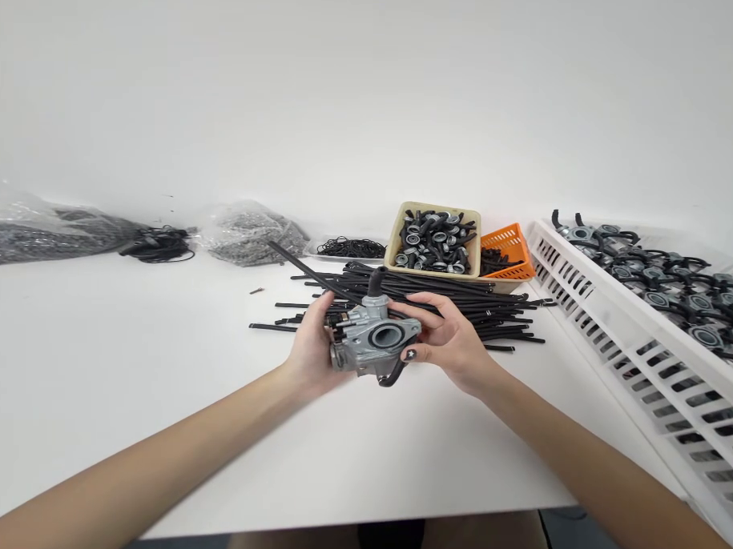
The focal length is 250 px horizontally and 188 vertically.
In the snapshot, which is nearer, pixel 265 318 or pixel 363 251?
pixel 265 318

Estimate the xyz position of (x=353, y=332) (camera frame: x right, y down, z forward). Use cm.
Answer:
(-0.9, 5.9, 20.5)

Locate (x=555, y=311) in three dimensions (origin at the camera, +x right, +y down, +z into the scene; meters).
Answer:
(0.314, 0.084, 0.366)

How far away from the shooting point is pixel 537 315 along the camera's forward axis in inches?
14.34

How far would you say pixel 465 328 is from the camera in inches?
9.04

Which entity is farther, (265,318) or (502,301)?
(265,318)

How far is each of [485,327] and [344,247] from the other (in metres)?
0.32

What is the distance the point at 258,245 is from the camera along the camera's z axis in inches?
17.95

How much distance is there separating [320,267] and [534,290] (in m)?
0.40

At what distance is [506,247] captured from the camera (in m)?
0.46

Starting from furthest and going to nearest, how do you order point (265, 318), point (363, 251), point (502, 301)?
1. point (363, 251)
2. point (265, 318)
3. point (502, 301)

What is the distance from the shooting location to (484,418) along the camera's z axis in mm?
252

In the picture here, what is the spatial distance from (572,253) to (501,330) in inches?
7.45

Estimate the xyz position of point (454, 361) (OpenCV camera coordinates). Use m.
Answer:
(0.072, 0.096, 0.201)

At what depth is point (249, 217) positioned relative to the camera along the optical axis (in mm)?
470

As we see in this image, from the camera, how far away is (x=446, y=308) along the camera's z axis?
9.55 inches

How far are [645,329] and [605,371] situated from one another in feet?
0.35

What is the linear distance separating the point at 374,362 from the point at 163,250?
1.606 ft

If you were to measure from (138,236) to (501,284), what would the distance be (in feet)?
2.19

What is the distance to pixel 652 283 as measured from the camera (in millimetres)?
322

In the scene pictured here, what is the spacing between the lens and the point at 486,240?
18.44 inches

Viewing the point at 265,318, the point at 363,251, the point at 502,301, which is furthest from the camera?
the point at 363,251
